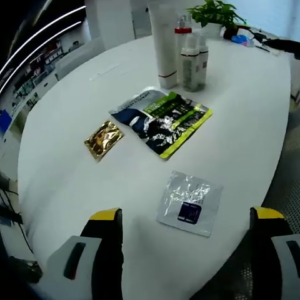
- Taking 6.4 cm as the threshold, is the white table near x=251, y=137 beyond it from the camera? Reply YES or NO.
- YES.
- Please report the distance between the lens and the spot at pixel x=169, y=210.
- 13.6 cm.
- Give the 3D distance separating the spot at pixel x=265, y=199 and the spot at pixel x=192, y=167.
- 10.7 cm.
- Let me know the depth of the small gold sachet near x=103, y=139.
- 22.0 cm.
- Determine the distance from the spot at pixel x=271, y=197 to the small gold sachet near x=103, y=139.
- 27.0 cm.
